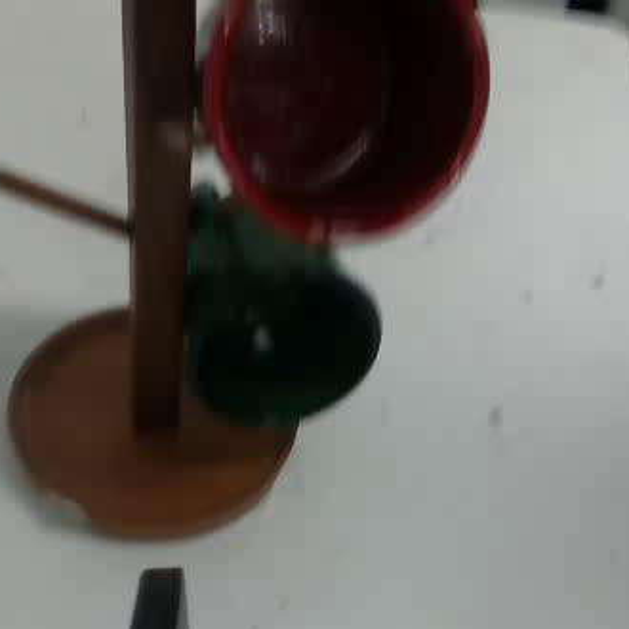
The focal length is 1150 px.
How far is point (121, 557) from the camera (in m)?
0.54
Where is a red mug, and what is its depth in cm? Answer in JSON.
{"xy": [344, 105], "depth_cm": 43.4}
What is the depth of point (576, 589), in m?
0.56
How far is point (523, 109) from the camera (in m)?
0.81
